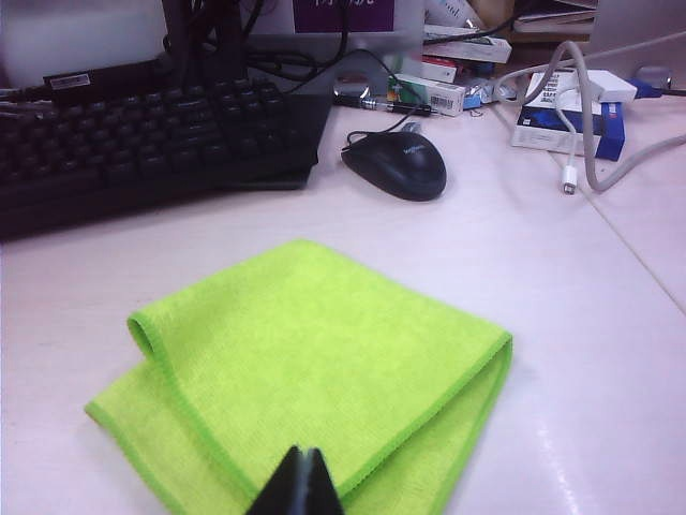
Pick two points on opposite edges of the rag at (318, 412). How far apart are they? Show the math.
Actual size ≈ 17.5 cm
Edge pixels: (127, 326), (460, 476)
Apparent size = √((460 − 127)² + (476 − 326)²) = 365 px
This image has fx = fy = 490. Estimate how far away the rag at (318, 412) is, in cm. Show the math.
Distance from the camera = focal length × actual size ÷ apparent size = 490 × 17.5 ÷ 365 = 23.5 cm
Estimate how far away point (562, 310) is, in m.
0.296
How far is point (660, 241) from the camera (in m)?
0.351
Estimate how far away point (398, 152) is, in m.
0.399
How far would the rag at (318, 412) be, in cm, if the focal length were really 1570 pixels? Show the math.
Distance from the camera = focal length × actual size ÷ apparent size = 1570 × 17.5 ÷ 365 = 75.3 cm
